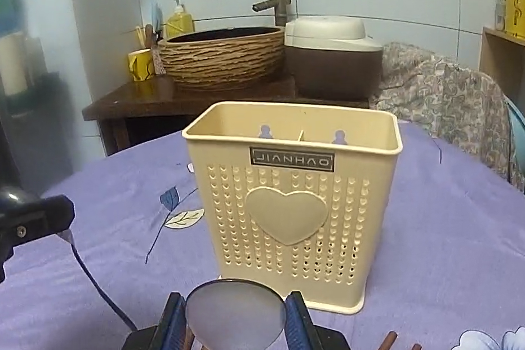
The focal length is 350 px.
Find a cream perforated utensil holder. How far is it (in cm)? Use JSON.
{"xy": [292, 182], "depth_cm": 21.7}
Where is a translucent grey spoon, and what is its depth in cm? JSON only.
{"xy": [235, 317], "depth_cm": 12.1}
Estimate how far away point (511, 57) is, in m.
0.860
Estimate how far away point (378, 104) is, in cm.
74.1
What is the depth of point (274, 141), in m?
0.202
